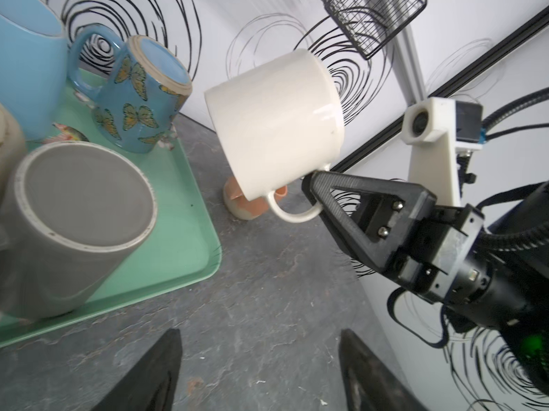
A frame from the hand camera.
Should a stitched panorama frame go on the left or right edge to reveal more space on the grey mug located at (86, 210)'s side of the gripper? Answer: Left
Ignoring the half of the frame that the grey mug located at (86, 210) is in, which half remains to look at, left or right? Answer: Right
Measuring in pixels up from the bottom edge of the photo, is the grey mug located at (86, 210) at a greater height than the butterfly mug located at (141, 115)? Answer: No
